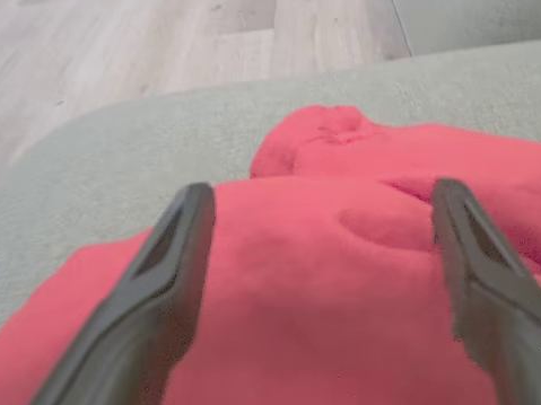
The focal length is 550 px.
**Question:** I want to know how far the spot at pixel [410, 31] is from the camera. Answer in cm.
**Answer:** Around 79.5 centimeters.

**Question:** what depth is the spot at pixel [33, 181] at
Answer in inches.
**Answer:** Around 14.2 inches.

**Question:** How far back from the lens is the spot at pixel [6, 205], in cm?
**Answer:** Around 34.8 centimeters.

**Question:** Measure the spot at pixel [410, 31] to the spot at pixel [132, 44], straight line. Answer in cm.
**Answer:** Around 69.7 centimeters.

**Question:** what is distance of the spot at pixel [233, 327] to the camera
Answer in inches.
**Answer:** Around 4.4 inches.

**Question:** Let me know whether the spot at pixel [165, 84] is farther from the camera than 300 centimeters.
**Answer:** No.

